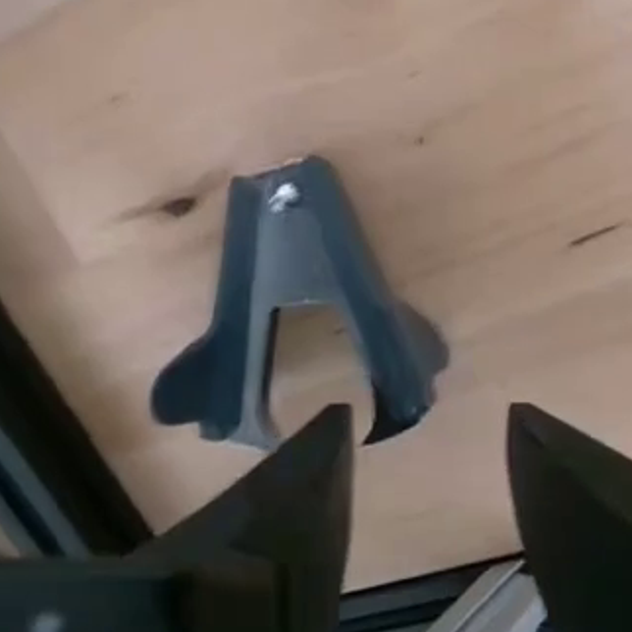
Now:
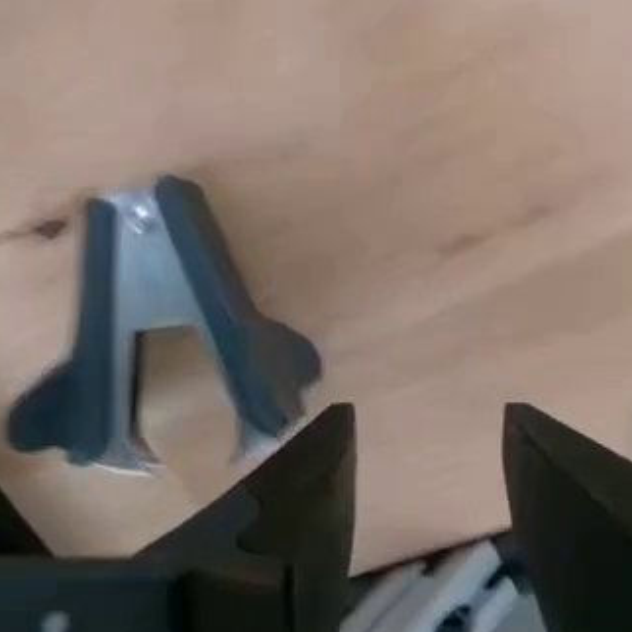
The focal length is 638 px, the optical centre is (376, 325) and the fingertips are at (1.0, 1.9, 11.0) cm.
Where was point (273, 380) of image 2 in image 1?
[408, 363]
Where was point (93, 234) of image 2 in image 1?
[234, 213]
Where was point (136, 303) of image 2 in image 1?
[274, 281]
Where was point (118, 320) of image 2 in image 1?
[255, 298]
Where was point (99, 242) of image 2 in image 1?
[240, 221]
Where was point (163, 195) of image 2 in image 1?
[307, 173]
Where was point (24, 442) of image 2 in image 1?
[168, 416]
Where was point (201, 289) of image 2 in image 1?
[340, 269]
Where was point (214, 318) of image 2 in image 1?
[354, 299]
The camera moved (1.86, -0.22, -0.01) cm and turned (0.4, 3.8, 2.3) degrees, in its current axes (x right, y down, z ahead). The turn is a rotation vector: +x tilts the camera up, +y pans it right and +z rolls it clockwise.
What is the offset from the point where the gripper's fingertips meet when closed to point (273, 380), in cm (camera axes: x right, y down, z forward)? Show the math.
Same point in image 1: (408, 363)
Lens distortion: small
With the camera's turn undone = (408, 363) rotated by (-0.4, -3.8, -2.3) degrees = (367, 367)
Parallax in x = 367 - 273 = 94 px
Pixels from centre = 367 - 376 = -9 px
Depth = (focal length * move right - pixels from centre * move ahead) / parallax = (638 * 1.86 - (-9) * (-0.01)) / 94 = (1186.68 - 0.09) / 94 = 1186.59 / 94 = 12.6 cm
Right of the camera = (x - centre x) * depth / focal length = (273 - 376) * 12.6 / 638 = -2.0 cm
Down from the camera = (y - centre y) * depth / focal length = (380 - 325) * 12.6 / 638 = 1.1 cm
Offset = (right, down, depth) - fingertips = (-2.0, 1.1, 12.6) - (1.0, 1.9, 11.0) = (-3.0, -0.8, 1.6) cm
Between the fingers? no
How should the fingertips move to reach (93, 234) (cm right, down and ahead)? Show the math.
Same point in image 1: (234, 213)
Lens distortion: small
With the camera's turn undone = (234, 213) rotated by (-0.4, -3.8, -2.3) degrees = (185, 222)
Parallax in x = 185 - 93 = 92 px
Pixels from centre = 185 - 376 = -191 px
Depth = (focal length * move right - pixels from centre * move ahead) / parallax = (638 * 1.86 - (-191) * (-0.01)) / 92 = (1186.68 - 1.91) / 92 = 1184.77 / 92 = 12.9 cm
Right of the camera = (x - centre x) * depth / focal length = (93 - 376) * 12.9 / 638 = -5.7 cm
Down from the camera = (y - centre y) * depth / focal length = (234 - 325) * 12.9 / 638 = -1.8 cm
Offset = (right, down, depth) - fingertips = (-5.7, -1.8, 12.9) - (1.0, 1.9, 11.0) = (-6.7, -3.7, 1.9) cm
Between the fingers? no
